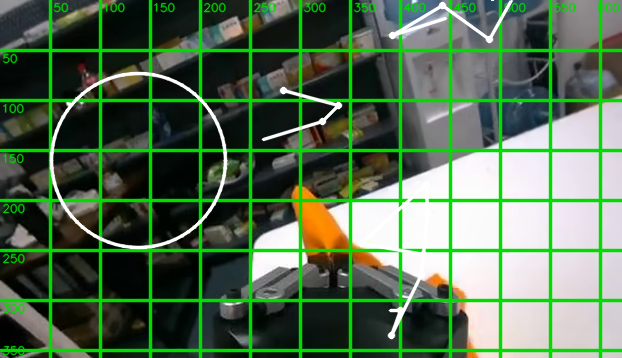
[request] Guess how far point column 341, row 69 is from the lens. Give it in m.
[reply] 1.50m
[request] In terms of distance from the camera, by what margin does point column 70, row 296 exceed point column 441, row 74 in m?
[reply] 0.43m
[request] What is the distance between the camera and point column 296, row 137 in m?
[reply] 1.79m
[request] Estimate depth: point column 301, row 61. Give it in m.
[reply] 1.63m
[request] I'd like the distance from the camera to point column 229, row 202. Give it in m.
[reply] 2.03m
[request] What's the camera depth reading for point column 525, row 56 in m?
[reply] 1.76m
